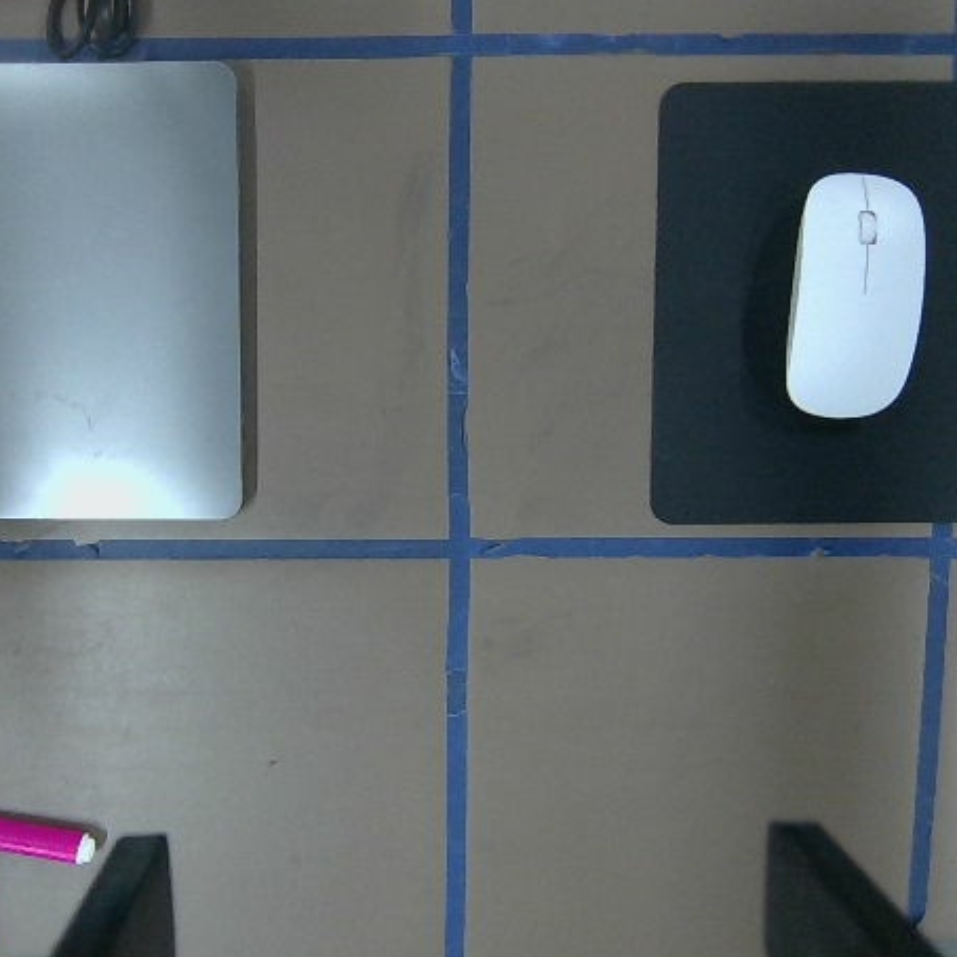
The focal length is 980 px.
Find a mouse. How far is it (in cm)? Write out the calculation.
Pixel: (856, 306)
Opposite edges: (846, 417), (868, 174)
Span in the image = √((868 − 846)² + (417 − 174)²) = 244 px
Physical span ≈ 11.0 cm
Depth = focal length × physical span / span in the image = 980 × 11.0 / 244 = 44.2 cm
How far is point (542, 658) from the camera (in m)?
0.485
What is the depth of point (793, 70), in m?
0.452
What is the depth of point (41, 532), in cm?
48.0
